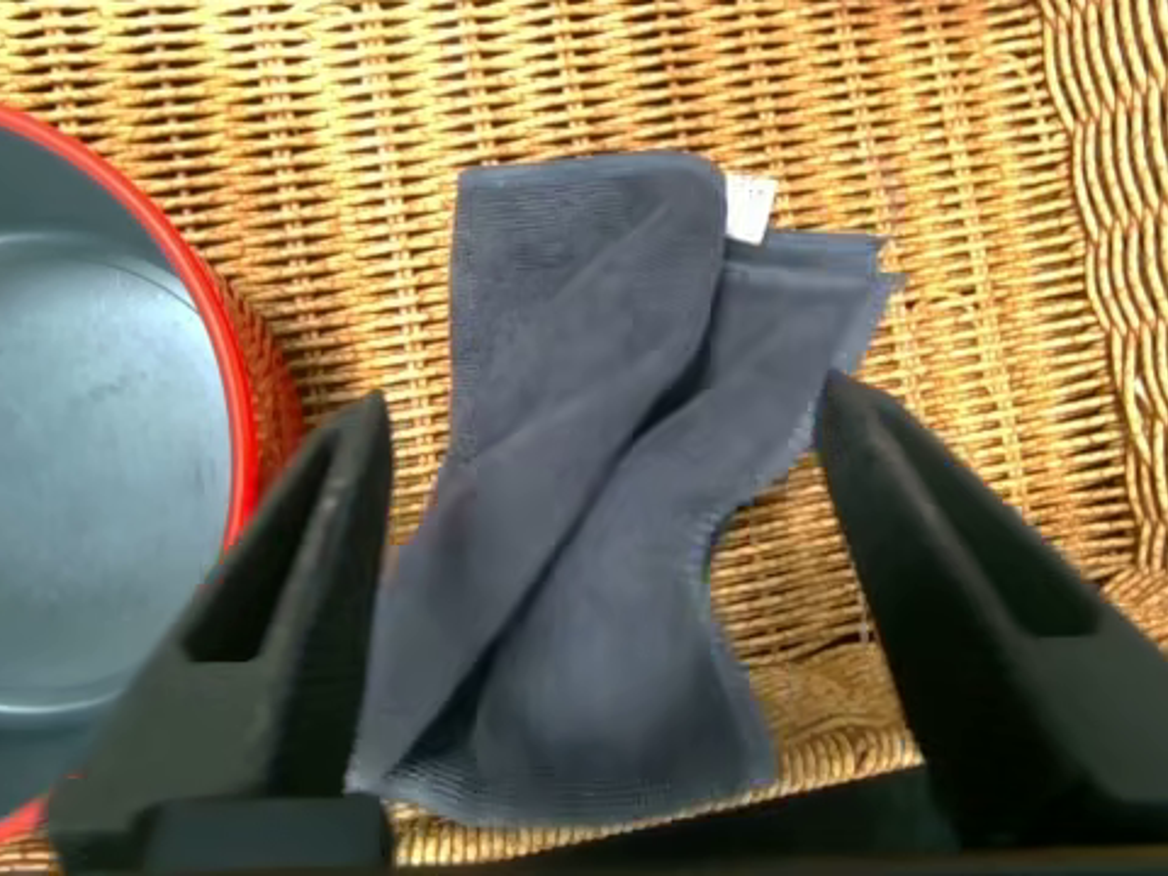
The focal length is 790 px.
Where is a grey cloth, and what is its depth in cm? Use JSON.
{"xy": [604, 512], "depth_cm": 18.5}
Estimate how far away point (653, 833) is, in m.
0.225
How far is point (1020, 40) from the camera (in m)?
0.243
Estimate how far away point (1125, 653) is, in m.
0.073
